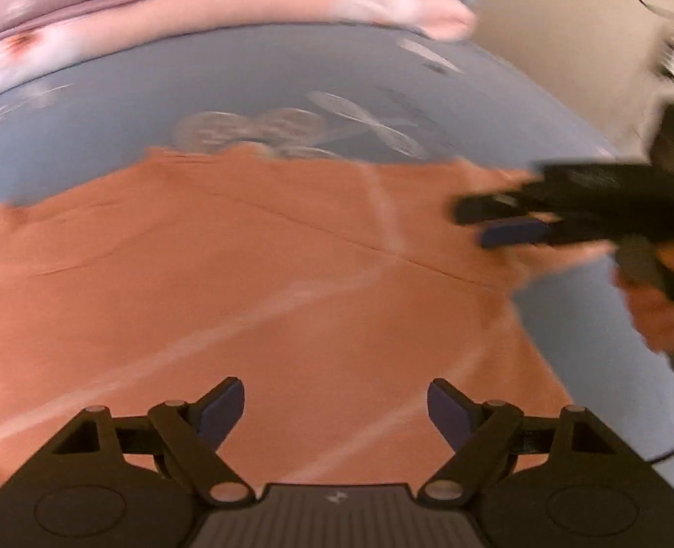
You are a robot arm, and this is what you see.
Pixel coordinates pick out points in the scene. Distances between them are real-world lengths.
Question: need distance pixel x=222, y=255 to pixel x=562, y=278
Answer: 279mm

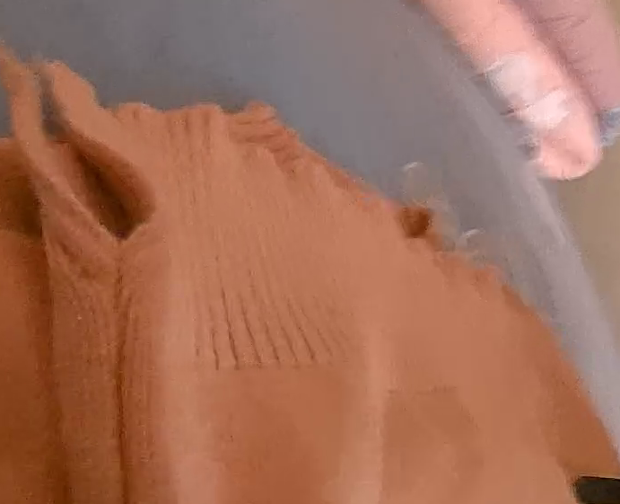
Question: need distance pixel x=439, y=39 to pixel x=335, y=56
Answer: 373mm

